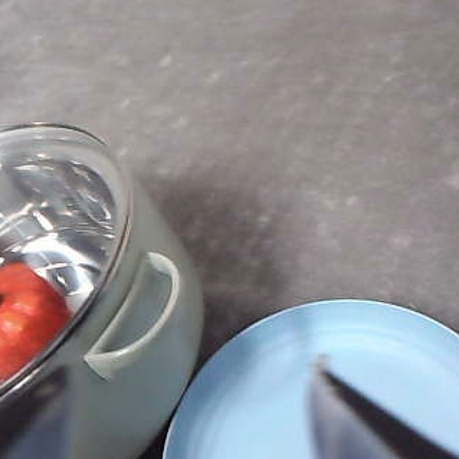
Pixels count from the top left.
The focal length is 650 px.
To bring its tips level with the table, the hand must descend 0.257 meters.
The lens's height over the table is 0.367 meters.
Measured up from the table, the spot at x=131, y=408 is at 0.062 meters.
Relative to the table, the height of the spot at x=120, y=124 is 0.000 meters.
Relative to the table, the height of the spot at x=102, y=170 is 0.127 meters.
